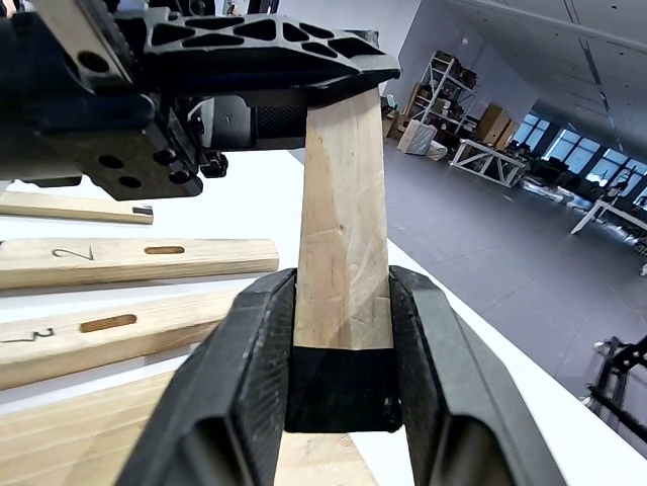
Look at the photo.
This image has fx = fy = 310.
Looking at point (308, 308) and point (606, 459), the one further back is point (606, 459).
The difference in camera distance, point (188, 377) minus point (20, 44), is -33 mm.
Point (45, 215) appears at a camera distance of 294 mm.
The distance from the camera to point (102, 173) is 113 mm.
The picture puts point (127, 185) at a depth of 122 mm.
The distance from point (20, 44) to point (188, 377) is 117 mm.
